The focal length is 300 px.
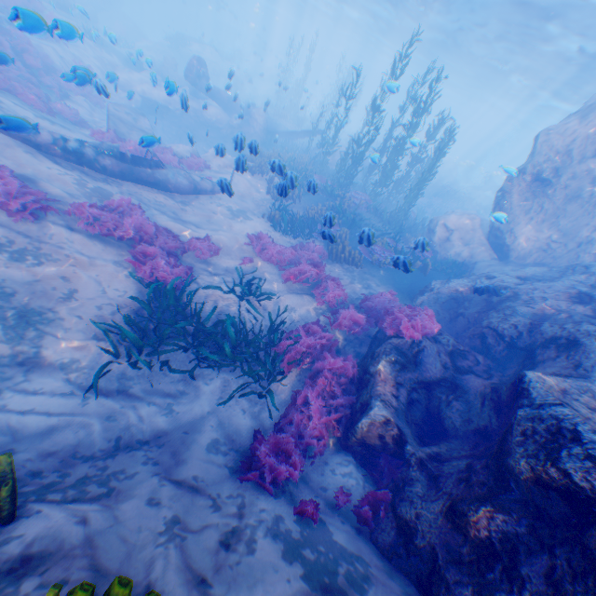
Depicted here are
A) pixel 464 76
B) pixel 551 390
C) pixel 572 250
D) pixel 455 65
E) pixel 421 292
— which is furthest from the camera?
pixel 464 76

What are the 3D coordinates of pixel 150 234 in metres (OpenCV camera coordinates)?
(-4.28, -1.85, 8.65)

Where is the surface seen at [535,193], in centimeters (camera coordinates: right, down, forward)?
(1044, -460, 1308)

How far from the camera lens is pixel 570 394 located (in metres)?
4.61

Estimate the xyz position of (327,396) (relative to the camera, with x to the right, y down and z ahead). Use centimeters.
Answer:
(66, 220, 668)

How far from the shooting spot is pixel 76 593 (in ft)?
5.61

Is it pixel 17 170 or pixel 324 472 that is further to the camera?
pixel 17 170

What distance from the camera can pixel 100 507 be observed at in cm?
346

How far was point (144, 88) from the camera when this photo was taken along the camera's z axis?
2138cm

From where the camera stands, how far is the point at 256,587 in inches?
113

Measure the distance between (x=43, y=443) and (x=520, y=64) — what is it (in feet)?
125

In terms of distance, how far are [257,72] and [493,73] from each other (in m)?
36.4

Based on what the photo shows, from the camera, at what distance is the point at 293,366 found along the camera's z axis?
24.1ft

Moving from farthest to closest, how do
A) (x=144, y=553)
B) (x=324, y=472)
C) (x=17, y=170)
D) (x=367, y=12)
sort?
(x=367, y=12), (x=17, y=170), (x=324, y=472), (x=144, y=553)

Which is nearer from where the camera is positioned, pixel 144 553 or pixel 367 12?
pixel 144 553

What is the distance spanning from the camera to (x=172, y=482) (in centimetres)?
423

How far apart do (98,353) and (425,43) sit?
44.0 metres

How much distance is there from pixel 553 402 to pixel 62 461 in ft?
22.6

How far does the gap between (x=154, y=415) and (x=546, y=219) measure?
1648 cm

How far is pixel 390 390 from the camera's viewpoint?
6.07 metres

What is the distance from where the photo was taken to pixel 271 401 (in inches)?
240

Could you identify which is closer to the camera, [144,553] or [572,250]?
[144,553]

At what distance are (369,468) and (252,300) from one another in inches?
209
